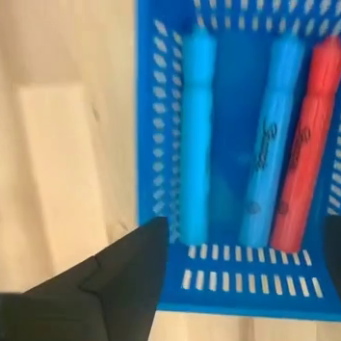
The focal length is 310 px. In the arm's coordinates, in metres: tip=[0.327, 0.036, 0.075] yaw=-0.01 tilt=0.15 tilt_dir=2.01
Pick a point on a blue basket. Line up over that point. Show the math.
Blue basket: at (283, 293)
Going straight down, the gripper lands at: (244, 176)
Error right in the picture ≈ 0.022 m
Error up in the picture ≈ -0.055 m
Picture right, in the arm's axes = (cos(yaw), sin(yaw)) = (cos(-0.01), sin(-0.01)) = (1.000, -0.010)
Picture up, in the arm's axes = (-sin(yaw), cos(yaw)) = (0.010, 1.000)
Move = error right * picture right + error up * picture up = 0.022 * (1.000, -0.010) + (-0.055) * (0.010, 1.000) = (0.021, -0.055) m
Goal = tip + move = (0.327, 0.036) + (0.021, -0.055) = (0.348, -0.019) m
Distance to move = sqrt(0.021^2 + (-0.055)^2) = 0.059 m
Lined up before moving (within 0.02 m)? 0.059 >= 0.02, so no
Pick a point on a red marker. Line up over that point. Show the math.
Red marker: at (307, 140)
Going straight down, the gripper lands at: (244, 176)
Error right in the picture ≈ 0.034 m
Error up in the picture ≈ 0.023 m
Picture right, in the arm's axes = (cos(yaw), sin(yaw)) = (cos(-0.01), sin(-0.01)) = (1.000, -0.010)
Picture up, in the arm's axes = (-sin(yaw), cos(yaw)) = (0.010, 1.000)
Move = error right * picture right + error up * picture up = 0.034 * (1.000, -0.010) + 0.023 * (0.010, 1.000) = (0.034, 0.023) m
Goal = tip + move = (0.327, 0.036) + (0.034, 0.023) = (0.361, 0.059) m
Distance to move = sqrt(0.034^2 + 0.023^2) = 0.041 m
Lined up before moving (within 0.02 m)? 0.041 >= 0.02, so no
